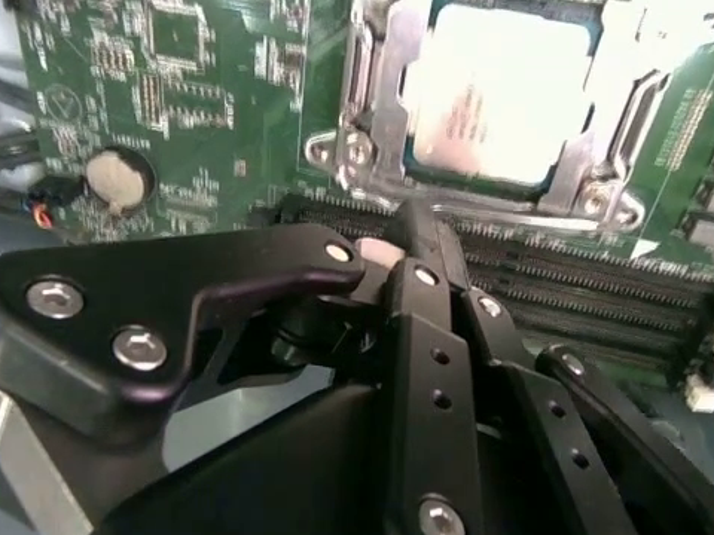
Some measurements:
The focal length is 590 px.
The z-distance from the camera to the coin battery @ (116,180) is 19.7 cm.
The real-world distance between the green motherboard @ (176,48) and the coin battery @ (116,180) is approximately 5.0 cm.
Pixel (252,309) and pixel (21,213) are 18.6 cm apart.
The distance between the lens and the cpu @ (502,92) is 15.4 cm.
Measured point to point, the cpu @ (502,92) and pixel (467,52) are 1.4 cm apart.
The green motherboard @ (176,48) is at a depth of 17.4 cm.
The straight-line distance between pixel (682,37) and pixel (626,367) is 11.1 cm.
